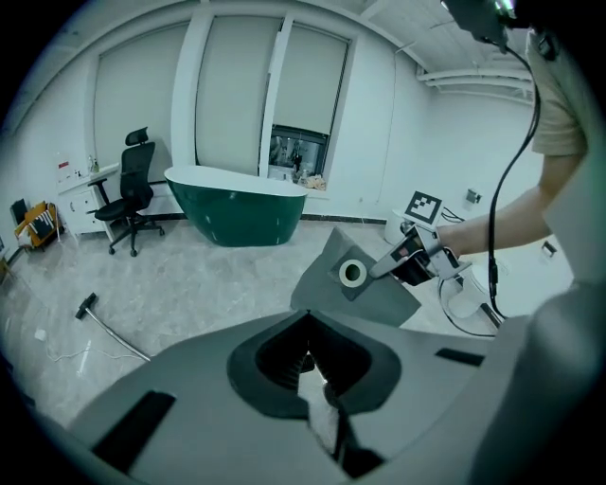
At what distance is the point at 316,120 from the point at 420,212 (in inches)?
75.37

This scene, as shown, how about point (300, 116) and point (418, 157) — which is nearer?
point (300, 116)

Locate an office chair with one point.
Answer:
[132,188]

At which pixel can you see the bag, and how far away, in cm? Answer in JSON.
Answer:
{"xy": [358, 285], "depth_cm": 28.0}

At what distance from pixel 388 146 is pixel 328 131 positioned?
0.893m

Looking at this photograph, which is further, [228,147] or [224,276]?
[228,147]

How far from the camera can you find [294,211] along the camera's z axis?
1.238 metres

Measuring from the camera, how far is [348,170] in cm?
175.7

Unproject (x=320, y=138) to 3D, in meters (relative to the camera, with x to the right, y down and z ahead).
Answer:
(0.191, -1.336, 1.621)

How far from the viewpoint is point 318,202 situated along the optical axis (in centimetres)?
192.7

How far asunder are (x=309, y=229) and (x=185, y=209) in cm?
133.2

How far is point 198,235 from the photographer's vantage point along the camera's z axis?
1.301 m

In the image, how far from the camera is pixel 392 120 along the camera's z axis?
1.427 meters

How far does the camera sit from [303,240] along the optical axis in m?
1.576

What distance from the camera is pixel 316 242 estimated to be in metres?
1.582

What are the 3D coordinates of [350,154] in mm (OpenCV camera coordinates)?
(580, -1118, 1637)

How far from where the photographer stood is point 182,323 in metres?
0.613

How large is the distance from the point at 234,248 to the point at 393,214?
193.1cm

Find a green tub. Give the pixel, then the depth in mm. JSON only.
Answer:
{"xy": [237, 203], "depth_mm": 970}

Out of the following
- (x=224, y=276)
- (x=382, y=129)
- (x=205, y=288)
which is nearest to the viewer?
(x=205, y=288)
